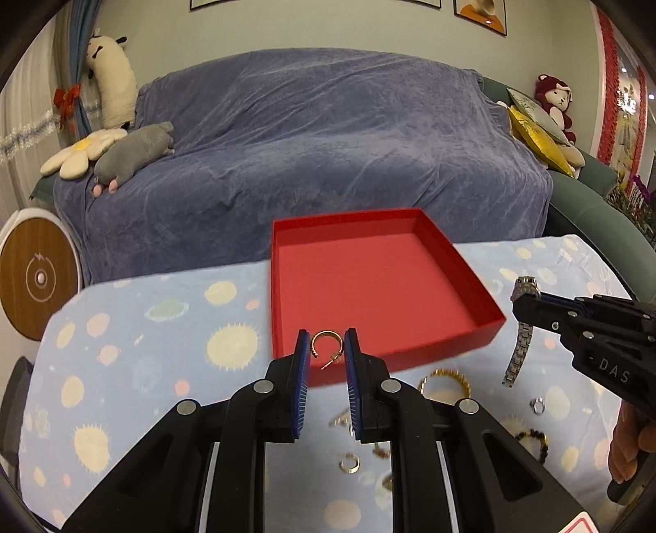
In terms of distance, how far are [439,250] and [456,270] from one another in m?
0.05

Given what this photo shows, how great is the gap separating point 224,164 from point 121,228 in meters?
0.47

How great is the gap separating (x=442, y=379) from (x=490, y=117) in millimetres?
1534

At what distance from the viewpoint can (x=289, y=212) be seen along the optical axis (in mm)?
778

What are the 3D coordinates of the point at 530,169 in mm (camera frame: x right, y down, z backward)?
(956, -508, -849)

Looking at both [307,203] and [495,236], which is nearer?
[307,203]

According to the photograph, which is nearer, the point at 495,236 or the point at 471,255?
the point at 471,255

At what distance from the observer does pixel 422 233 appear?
39.4 cm

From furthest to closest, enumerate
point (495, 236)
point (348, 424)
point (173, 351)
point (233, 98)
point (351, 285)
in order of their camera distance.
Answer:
point (233, 98) → point (495, 236) → point (351, 285) → point (173, 351) → point (348, 424)

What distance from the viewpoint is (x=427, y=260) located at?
1.222 feet

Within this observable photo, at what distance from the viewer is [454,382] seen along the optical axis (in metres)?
0.23

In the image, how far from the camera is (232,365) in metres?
0.25

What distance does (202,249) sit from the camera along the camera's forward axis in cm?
80.7

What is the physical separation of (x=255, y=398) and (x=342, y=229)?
1.139 ft

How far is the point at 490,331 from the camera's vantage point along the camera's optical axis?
229 mm

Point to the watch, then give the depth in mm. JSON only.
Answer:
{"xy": [521, 336], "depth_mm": 144}

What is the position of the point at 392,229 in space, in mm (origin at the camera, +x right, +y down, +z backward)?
(105, -77, -413)

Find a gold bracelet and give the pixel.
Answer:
[445, 379]

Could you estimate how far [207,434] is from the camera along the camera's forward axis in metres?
0.06

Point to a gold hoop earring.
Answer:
(326, 343)

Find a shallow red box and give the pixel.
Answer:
[488, 318]

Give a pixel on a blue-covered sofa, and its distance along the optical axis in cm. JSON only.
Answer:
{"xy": [328, 144], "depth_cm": 83.5}

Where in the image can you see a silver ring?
[537,406]
